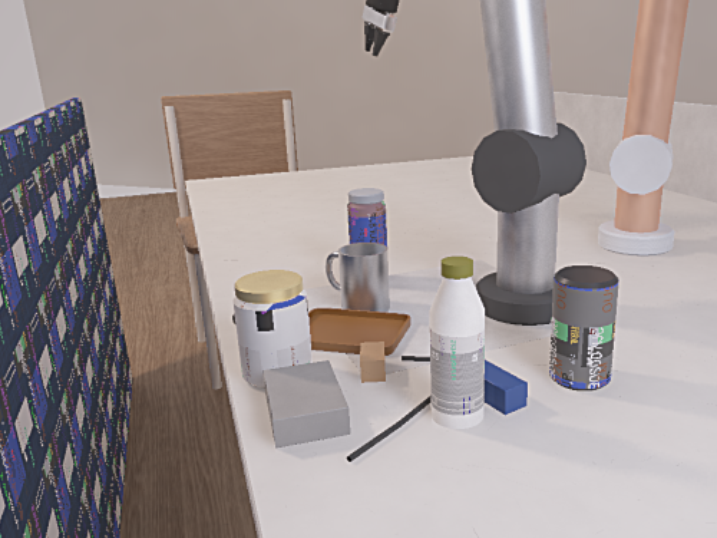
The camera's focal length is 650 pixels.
Please report the distance between the lens and the block at 372,362. (in cm) Round it.
72
Is the spot at pixel 518,238 nearer the camera than the can at 582,327, or is it the reverse?
can at 582,327
Please compare the spot at pixel 635,231 and the bottle at 456,347 and say which is nearer to the camera.
bottle at 456,347
